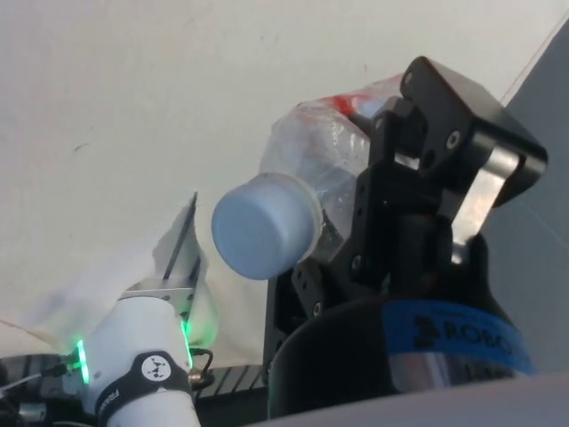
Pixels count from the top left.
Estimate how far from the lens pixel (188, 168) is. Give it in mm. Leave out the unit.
653
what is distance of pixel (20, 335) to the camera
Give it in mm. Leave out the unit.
711
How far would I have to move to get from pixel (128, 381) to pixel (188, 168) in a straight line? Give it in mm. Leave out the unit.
276
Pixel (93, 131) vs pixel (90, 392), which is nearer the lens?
pixel (93, 131)
